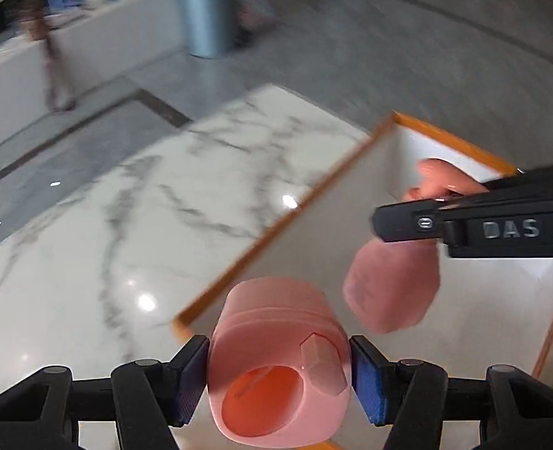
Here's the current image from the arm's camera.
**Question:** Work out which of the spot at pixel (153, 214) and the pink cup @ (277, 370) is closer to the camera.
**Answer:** the pink cup @ (277, 370)

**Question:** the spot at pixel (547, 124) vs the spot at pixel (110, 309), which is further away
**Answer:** the spot at pixel (547, 124)

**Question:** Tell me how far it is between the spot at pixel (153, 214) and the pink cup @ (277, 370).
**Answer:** 0.388 m

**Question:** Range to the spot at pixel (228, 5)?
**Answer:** 1.531 m

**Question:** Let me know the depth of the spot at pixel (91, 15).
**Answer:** 1.407 m

